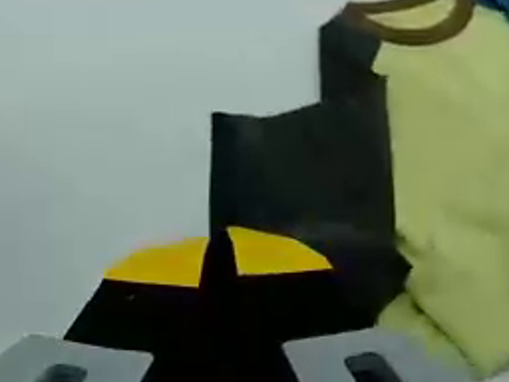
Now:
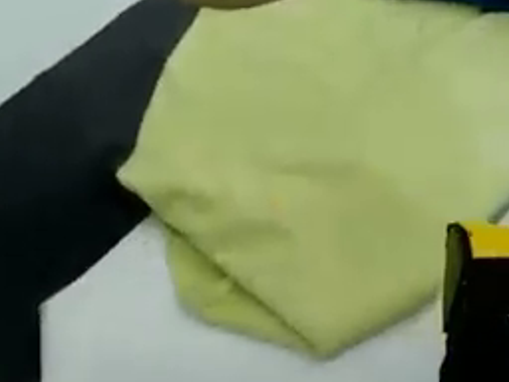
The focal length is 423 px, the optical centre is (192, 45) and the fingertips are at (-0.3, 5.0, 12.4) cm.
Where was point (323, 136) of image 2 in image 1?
[494, 185]
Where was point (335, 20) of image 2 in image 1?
[498, 63]
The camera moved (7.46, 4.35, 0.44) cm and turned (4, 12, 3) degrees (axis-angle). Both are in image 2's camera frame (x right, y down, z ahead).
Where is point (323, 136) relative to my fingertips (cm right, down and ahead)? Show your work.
Match in image 1: (494, 185)
Lens distortion: too large to triangulate
Estimated depth ≈ 22.8 cm
Right of the camera ≈ 7.4 cm
Down from the camera ≈ 5.2 cm
Offset = (right, down, depth) - fingertips = (7.4, 5.2, 22.8) - (-0.3, 5.0, 12.4) = (7.7, 0.2, 10.4) cm
Is that point where the fingertips would close? no
